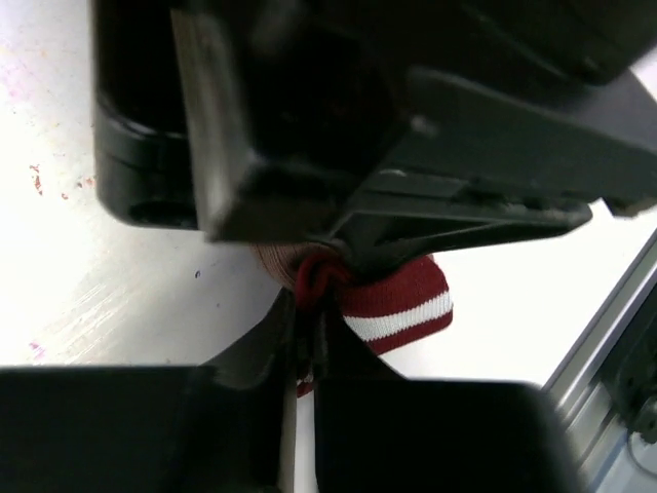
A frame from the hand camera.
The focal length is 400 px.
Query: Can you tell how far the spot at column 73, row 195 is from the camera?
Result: about 12 cm
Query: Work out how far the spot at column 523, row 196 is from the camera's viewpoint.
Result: about 8 cm
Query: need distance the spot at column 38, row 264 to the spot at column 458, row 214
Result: about 12 cm
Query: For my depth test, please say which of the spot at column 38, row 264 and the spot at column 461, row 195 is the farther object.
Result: the spot at column 38, row 264
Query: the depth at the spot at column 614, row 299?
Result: about 25 cm
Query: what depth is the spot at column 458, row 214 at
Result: about 7 cm
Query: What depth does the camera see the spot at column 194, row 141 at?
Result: about 4 cm
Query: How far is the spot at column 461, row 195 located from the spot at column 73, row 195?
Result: about 11 cm
